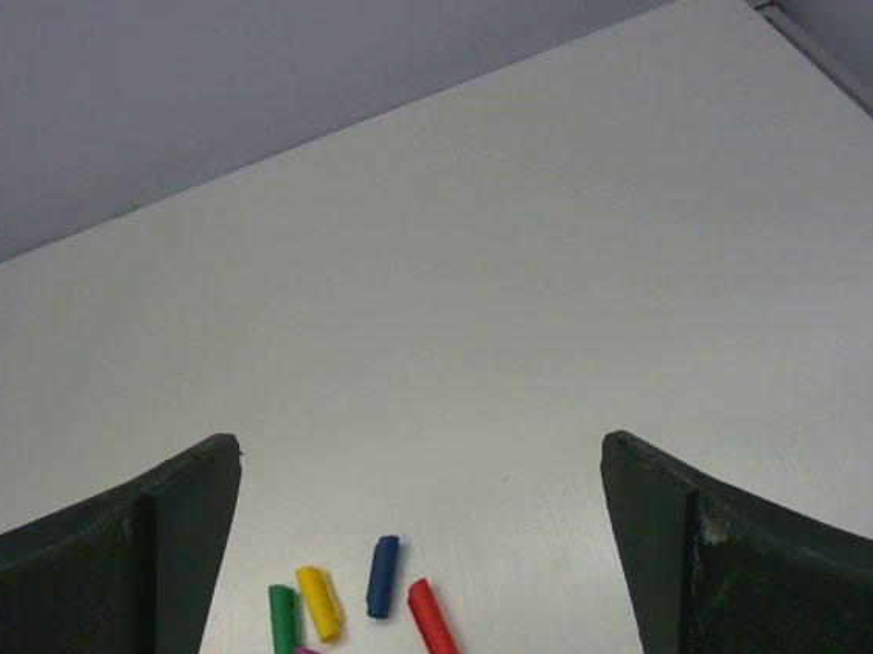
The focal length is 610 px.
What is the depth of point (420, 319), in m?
0.42
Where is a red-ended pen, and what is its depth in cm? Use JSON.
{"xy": [429, 617], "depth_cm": 29.6}
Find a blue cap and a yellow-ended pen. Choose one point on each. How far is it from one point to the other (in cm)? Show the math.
Blue cap: pixel (387, 550), depth ≈ 32.3 cm
Yellow-ended pen: pixel (314, 583), depth ≈ 32.3 cm
Offset across the image ≈ 4.3 cm
Depth offset = 32.3 - 32.3 = 0.0 cm
Straight-line distance = √(offset across the image² + depth offset²) = √(4.3² + 0.0²) = 4.3 cm
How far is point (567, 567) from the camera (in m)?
0.30
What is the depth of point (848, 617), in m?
0.06
